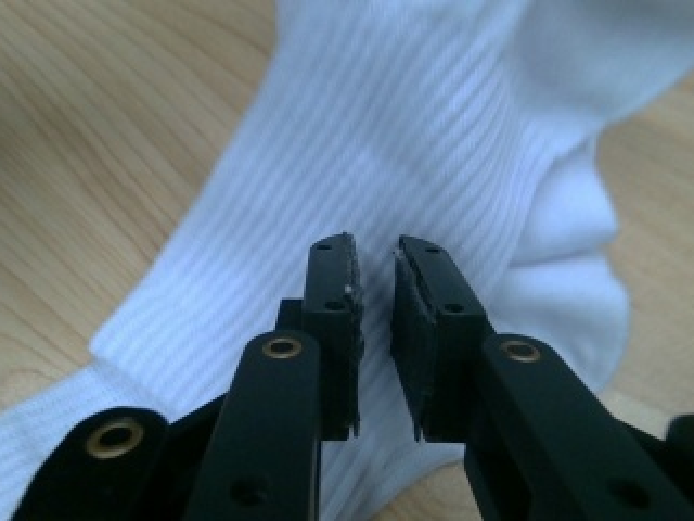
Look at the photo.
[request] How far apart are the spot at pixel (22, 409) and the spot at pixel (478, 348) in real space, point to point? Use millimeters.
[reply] approximately 113 mm
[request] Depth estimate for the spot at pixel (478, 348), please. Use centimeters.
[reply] approximately 7.3 cm
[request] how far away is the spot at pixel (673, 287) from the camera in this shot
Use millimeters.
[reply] approximately 131 mm
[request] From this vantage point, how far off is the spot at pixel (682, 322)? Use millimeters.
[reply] approximately 127 mm
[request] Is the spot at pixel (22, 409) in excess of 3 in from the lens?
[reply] yes
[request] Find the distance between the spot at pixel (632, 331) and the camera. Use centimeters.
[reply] approximately 12.5 cm
